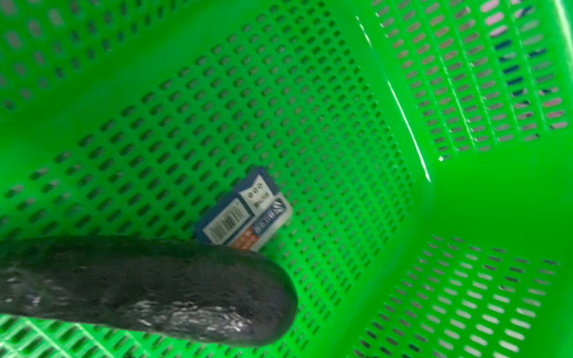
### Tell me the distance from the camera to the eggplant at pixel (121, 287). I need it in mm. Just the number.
105

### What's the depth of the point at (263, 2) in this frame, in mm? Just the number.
186

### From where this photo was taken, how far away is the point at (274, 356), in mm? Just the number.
174

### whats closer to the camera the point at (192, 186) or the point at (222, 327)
point at (222, 327)

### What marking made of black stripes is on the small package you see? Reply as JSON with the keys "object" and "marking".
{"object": "small package", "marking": "barcode"}

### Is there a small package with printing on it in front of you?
Yes, there is a small printed package in view.

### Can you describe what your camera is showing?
A long, dark, shiny item that looks like an eggplant and a small blue and white package lie in a green plastic basket full of holes.

